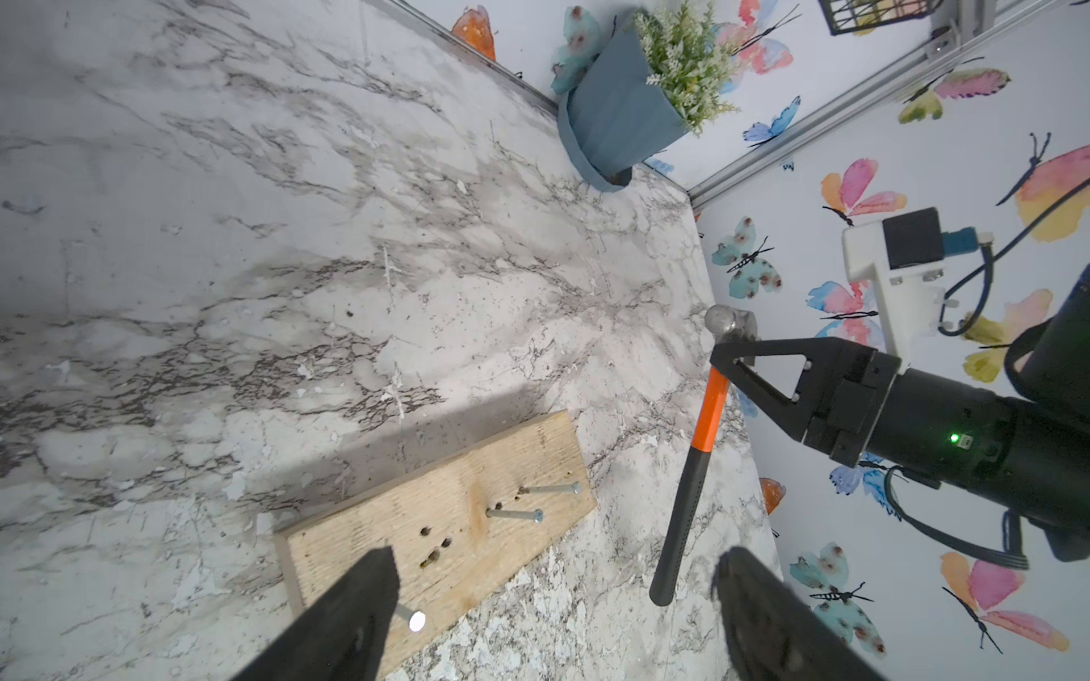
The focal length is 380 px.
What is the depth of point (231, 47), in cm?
24.6
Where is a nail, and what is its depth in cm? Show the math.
Pixel: (573, 488)
Edges: (519, 488), (581, 488)
Span in the image = 581 − 519 = 62 px
True span ≈ 4.3 cm
Distance from the camera = focal length × true span ÷ span in the image = 380 × 4.3 ÷ 62 = 26.4 cm
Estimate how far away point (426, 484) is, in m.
0.23
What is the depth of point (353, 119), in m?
0.29
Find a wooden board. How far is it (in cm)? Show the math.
Pixel: (440, 497)
Edges: (411, 473), (475, 605)
Span in the image = √((475 − 411)² + (605 − 473)²) = 147 px
True span ≈ 8.5 cm
Distance from the camera = focal length × true span ÷ span in the image = 380 × 8.5 ÷ 147 = 22.0 cm
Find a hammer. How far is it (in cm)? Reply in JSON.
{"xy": [732, 324], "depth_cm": 26.6}
